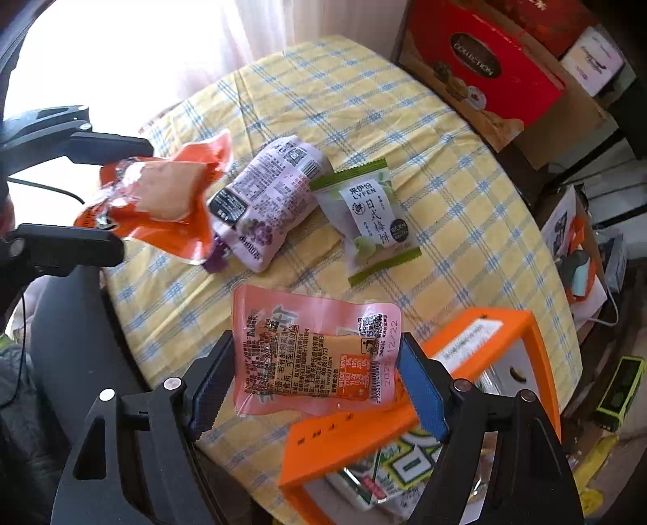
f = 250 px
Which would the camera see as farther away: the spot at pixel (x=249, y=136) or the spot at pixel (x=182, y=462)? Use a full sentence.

For the spot at pixel (x=249, y=136) versus the spot at pixel (x=182, y=462), the deeper object is the spot at pixel (x=249, y=136).

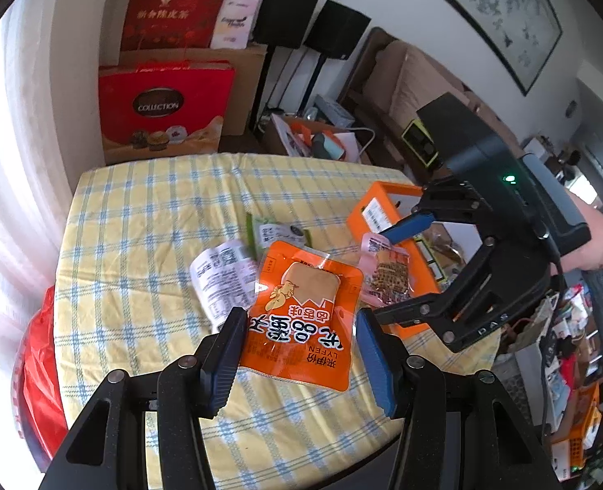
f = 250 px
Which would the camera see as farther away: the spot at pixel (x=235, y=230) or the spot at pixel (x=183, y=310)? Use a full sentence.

For the spot at pixel (x=235, y=230) versus the spot at pixel (x=183, y=310), the deeper object is the spot at pixel (x=235, y=230).

